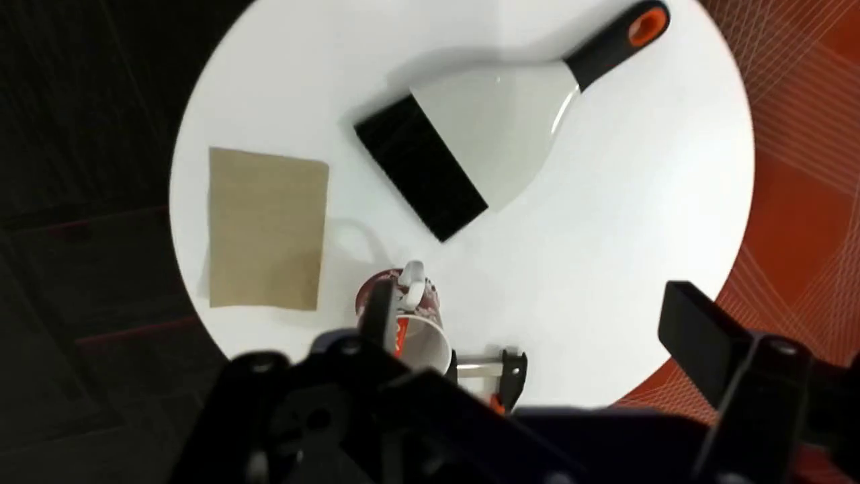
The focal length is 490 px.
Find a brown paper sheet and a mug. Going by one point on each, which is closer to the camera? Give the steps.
Brown paper sheet: at (267, 189), depth ≈ 46.6 cm
Mug: at (422, 345), depth ≈ 52.1 cm
Depths: 46.6 < 52.1
Answer: brown paper sheet
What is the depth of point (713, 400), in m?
0.132
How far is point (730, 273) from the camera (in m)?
0.585
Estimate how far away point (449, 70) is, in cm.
43.8
